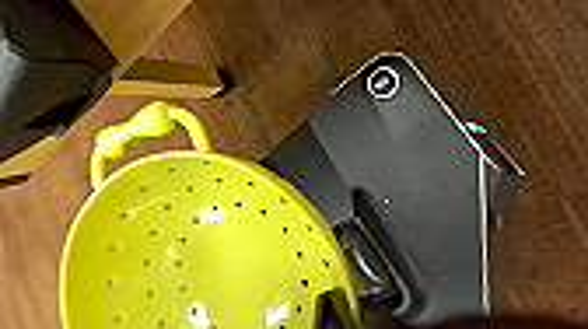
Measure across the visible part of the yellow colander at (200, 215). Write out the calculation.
Actual size ≈ 11.2 cm
Endpoints: (78, 215), (320, 215)
Apparent size = 320 - 78 = 242 px
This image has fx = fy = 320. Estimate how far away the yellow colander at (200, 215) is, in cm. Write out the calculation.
Distance = focal length · actual size / apparent size = 320 · 11.2 / 242 = 14.8 cm
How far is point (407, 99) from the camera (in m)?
0.54
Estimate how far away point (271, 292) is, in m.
0.15
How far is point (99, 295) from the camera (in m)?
0.15
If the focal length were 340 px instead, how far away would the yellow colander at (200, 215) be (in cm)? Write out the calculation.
Distance = focal length · actual size / apparent size = 340 · 11.2 / 242 = 15.7 cm
